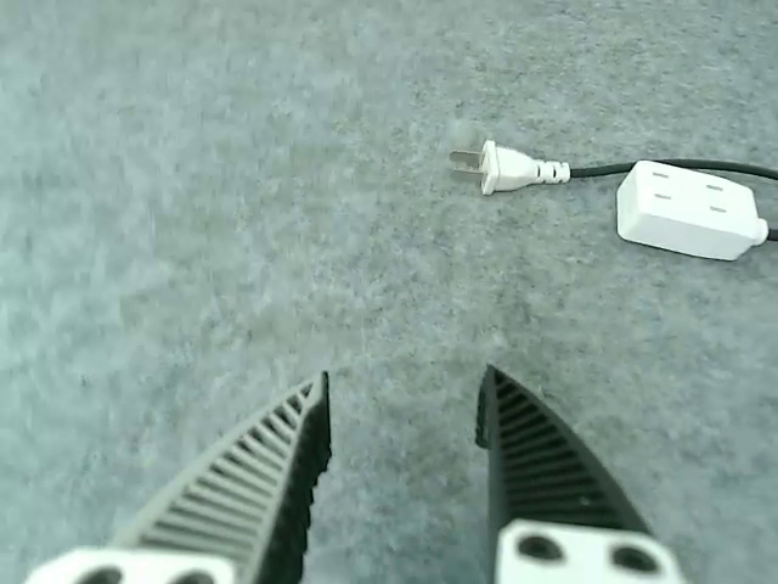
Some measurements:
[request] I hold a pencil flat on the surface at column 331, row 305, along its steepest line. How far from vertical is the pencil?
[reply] 90°
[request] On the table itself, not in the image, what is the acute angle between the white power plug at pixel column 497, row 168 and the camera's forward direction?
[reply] 80°
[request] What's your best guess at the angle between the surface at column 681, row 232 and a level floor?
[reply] 88°
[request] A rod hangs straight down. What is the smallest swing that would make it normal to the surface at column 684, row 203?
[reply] 6°
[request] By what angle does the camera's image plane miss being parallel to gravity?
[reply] 56°
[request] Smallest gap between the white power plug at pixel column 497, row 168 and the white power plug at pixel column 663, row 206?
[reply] 0.021 m
